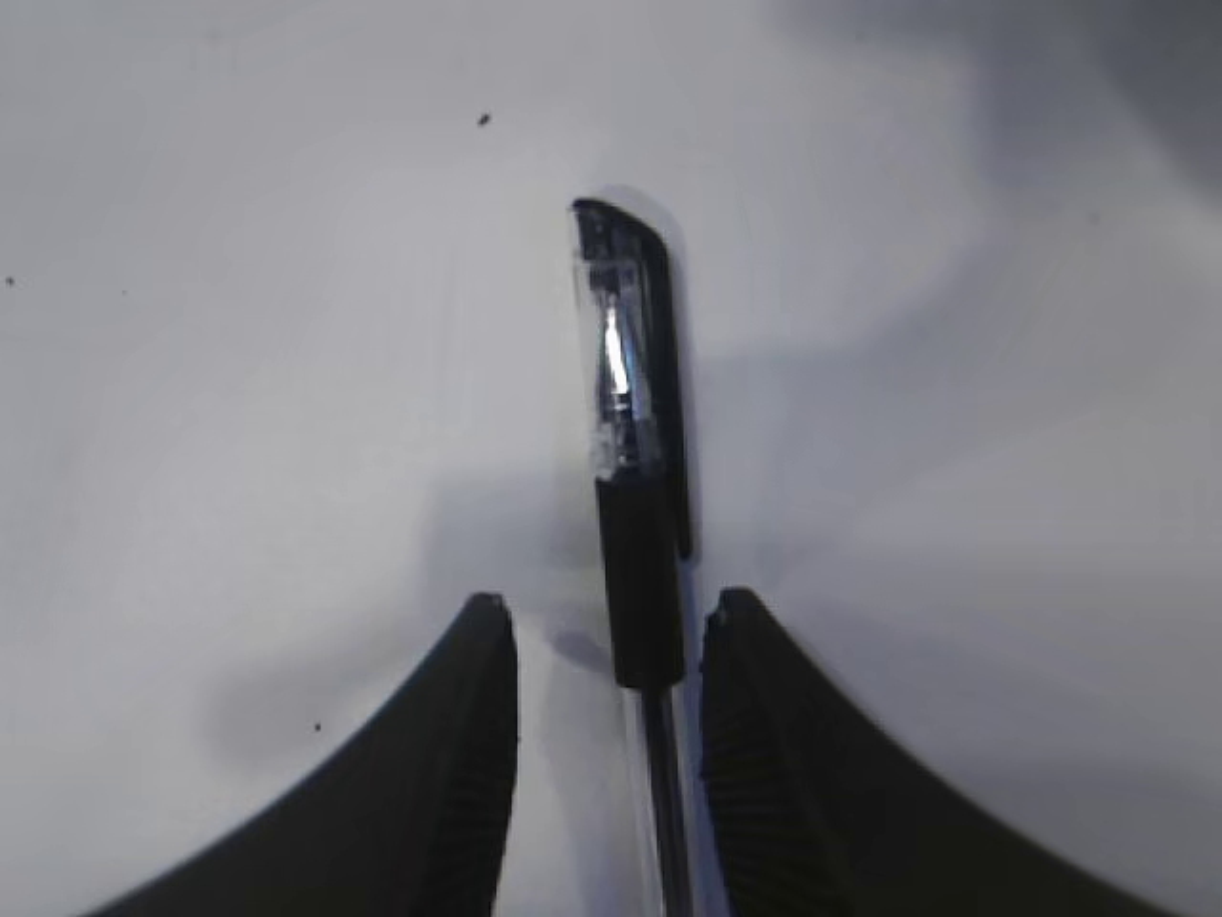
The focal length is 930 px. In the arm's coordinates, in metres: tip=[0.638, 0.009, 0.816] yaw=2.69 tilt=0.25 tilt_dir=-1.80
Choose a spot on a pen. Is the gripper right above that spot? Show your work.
Pen: at (638, 507)
Going straight down, the gripper lands at: (609, 582)
Offset right in the image ≈ 0.005 m
Offset up in the image ≈ 0.011 m
Image right, in the arm's axes = (cos(yaw), sin(yaw)) = (cos(2.69), sin(2.69)) = (-0.900, 0.436)
Image up, in the arm's axes = (-sin(yaw), cos(yaw)) = (-0.436, -0.900)
Move = offset right × image right + offset up × image up = 0.005 × (-0.900, 0.436) + 0.011 × (-0.436, -0.900) = (-0.009, -0.008) m
New position = tip + move = (0.638, 0.009) + (-0.009, -0.008) = (0.629, 0.001) m
Length of the move = √((-0.009)² + (-0.008)²) = 0.012 m
Lined up (within 0.02 m)? 0.012 < 0.02, so yes
